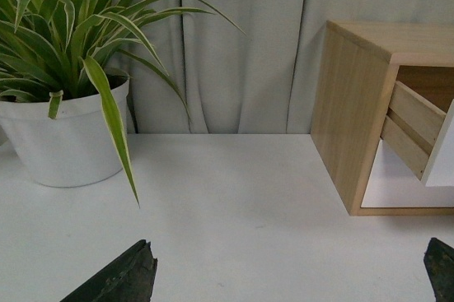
the potted spider plant at (60, 134) horizontal side vs hand = left
forward distance from fingertips along the approach axis to the potted spider plant at (60, 134) = 31.0 cm
